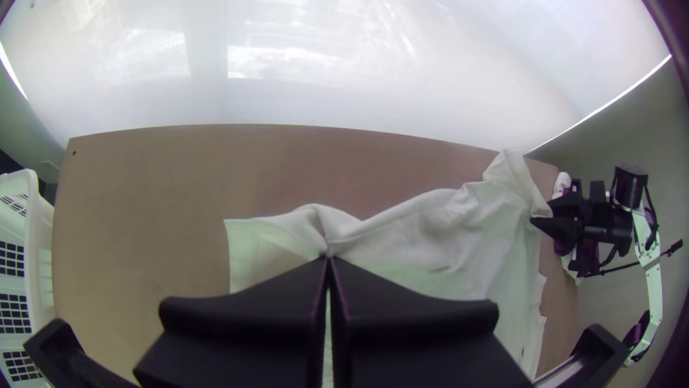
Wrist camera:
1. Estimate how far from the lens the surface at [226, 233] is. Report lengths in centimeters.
24.0
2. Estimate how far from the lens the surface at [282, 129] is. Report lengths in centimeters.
30.0
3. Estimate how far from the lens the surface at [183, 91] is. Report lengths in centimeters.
46.0
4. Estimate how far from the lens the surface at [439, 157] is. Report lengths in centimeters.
36.5
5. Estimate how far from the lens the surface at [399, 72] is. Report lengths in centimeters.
50.8
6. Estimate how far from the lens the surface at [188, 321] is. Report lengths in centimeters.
3.9
